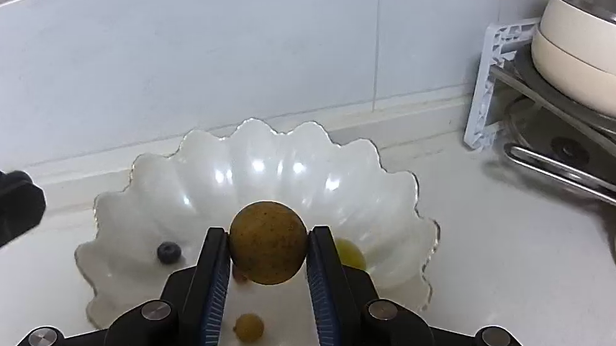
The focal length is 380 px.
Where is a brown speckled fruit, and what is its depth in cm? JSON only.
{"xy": [268, 251], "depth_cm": 11.1}
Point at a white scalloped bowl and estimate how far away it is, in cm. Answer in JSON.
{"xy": [151, 191], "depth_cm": 35.9}
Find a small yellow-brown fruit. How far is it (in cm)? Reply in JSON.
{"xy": [248, 327], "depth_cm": 25.7}
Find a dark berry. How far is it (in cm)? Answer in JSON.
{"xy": [168, 253], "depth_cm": 32.3}
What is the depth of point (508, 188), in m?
0.382
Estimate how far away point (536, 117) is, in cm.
43.3
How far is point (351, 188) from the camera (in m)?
0.356
